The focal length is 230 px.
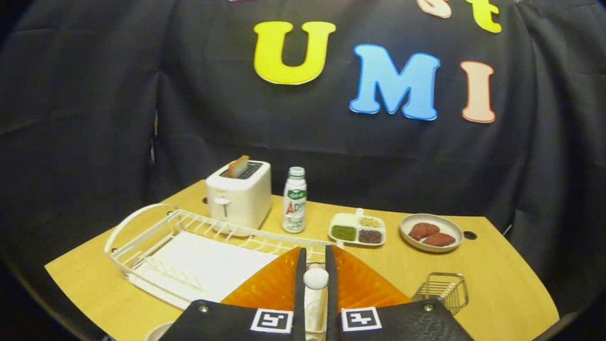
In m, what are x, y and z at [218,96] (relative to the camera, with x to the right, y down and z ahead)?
(-0.345, -0.338, 0.849)

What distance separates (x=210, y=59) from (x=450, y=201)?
4.009 feet

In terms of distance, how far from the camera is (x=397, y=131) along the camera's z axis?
794 millimetres

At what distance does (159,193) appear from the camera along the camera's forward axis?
0.98 metres

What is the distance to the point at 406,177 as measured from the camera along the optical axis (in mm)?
831

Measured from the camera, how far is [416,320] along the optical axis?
57 millimetres

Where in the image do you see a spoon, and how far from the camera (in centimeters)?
(315, 282), 10.4 centimeters

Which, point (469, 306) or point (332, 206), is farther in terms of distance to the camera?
point (332, 206)

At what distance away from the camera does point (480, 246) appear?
48.8 cm

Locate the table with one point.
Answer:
[497, 291]

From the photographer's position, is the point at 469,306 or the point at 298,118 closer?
the point at 469,306

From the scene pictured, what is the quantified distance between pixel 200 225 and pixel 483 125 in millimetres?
1084

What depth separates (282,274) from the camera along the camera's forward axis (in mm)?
111

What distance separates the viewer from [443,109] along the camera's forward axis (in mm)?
742

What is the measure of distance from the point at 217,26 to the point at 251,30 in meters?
0.18

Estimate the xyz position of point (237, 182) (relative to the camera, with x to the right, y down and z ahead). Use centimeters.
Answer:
(-14.6, 3.2, 50.4)

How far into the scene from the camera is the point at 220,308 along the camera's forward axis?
70mm

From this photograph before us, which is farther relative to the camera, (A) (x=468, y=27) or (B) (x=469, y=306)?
(A) (x=468, y=27)

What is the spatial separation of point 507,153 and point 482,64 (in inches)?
18.23

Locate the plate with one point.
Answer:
(157, 334)
